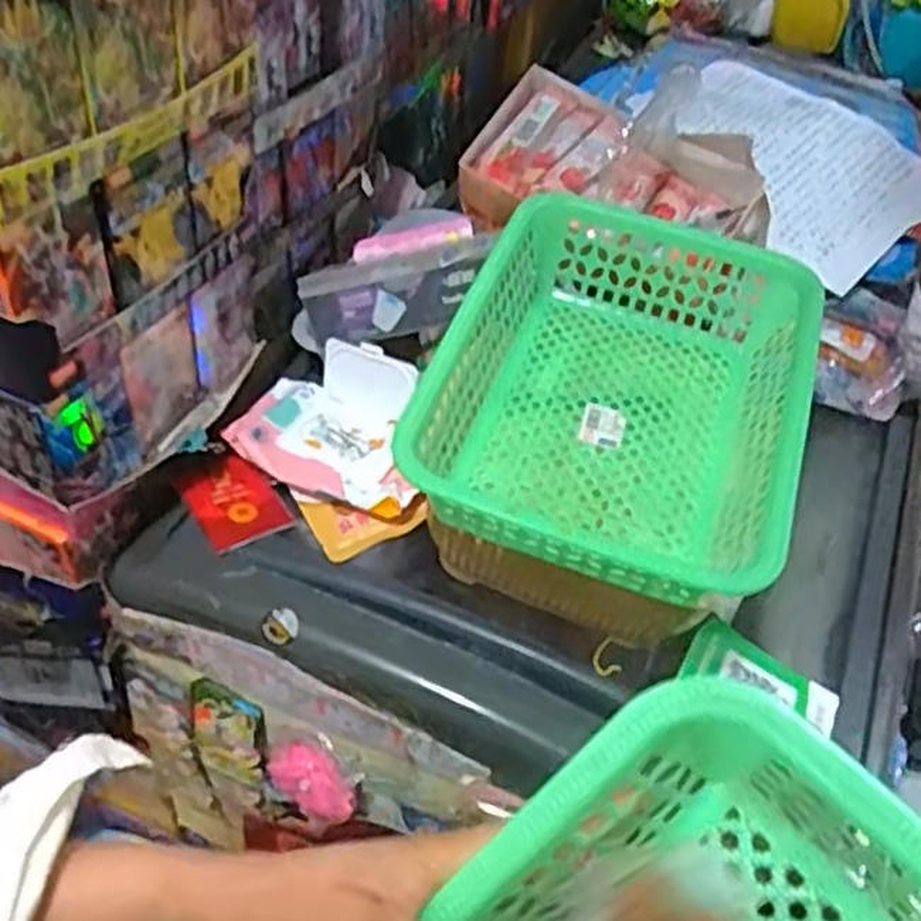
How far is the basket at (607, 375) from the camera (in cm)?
63.0
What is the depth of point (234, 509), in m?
0.729
